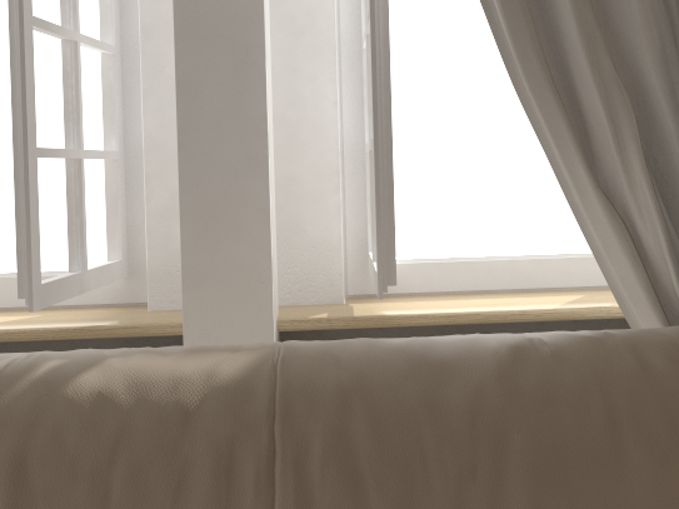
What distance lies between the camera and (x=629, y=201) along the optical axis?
7.00 ft

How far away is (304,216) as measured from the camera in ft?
9.38

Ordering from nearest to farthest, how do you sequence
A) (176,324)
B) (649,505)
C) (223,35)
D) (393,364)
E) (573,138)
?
(649,505) → (393,364) → (573,138) → (223,35) → (176,324)

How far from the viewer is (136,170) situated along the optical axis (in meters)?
2.96

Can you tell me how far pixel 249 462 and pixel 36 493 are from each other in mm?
260

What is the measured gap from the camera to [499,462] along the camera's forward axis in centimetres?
141

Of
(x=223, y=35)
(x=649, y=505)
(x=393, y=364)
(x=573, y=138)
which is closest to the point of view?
(x=649, y=505)

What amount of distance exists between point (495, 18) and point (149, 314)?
119 cm

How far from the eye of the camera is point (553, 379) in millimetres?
1496

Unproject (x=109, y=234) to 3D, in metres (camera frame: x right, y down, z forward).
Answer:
(-0.59, -0.05, 2.93)

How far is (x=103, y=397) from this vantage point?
1495 mm

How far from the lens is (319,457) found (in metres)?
1.42

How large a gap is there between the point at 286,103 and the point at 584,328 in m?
0.97

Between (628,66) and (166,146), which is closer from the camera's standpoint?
(628,66)

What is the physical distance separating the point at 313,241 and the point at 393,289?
27cm

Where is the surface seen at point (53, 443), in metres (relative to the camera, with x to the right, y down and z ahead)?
(-0.36, 0.24, 1.44)

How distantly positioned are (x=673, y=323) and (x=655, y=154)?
1.12 ft

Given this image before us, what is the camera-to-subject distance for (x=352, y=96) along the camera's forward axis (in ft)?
9.66

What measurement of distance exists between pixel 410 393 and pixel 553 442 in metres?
0.20

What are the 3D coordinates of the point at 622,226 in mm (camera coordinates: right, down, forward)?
(552, -53, 2136)

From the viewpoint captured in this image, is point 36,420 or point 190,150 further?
point 190,150

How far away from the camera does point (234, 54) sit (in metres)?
2.47
